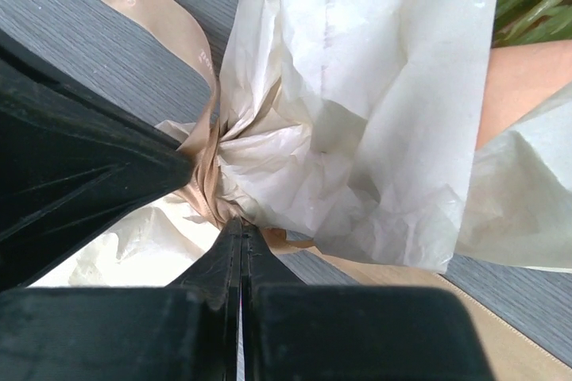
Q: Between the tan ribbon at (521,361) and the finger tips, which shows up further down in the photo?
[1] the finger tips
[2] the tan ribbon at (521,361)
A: [2]
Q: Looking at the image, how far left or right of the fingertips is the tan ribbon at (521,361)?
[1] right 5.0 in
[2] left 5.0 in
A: [1]
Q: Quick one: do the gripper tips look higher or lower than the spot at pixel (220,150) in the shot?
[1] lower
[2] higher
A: [1]
